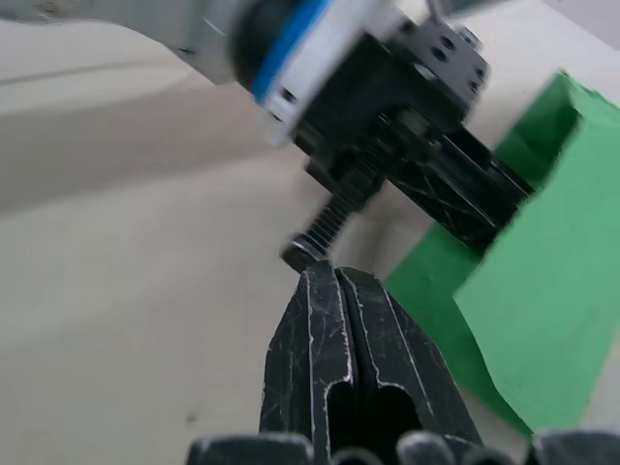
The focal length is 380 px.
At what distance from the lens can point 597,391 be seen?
5.37 inches

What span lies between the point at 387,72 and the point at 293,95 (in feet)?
0.099

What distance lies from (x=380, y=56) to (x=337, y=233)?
56 mm

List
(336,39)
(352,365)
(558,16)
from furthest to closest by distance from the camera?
(558,16)
(336,39)
(352,365)

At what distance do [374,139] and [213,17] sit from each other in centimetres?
6.5

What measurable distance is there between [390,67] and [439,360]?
83 mm

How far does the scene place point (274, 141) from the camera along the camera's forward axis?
0.134 meters

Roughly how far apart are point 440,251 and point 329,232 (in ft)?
0.196

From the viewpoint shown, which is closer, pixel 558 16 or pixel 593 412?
pixel 593 412

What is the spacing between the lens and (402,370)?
2.39 inches

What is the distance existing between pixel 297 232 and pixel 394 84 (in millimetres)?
85

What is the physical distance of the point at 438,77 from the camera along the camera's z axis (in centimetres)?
11.1

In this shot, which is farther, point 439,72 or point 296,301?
point 439,72

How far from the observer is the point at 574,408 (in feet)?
0.417

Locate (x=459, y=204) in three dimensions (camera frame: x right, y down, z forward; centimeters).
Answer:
(5.3, -0.9, 13.6)

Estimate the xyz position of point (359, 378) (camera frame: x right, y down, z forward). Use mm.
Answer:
(8, 24, 61)

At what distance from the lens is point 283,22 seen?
11.7cm

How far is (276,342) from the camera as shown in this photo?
0.069 metres

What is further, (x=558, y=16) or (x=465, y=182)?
(x=558, y=16)

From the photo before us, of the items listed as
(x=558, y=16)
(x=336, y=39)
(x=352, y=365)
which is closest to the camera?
(x=352, y=365)

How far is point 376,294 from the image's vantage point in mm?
75

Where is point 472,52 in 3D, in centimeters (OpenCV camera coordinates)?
(5.3, -5.7, 12.2)

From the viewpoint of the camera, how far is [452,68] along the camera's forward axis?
114mm
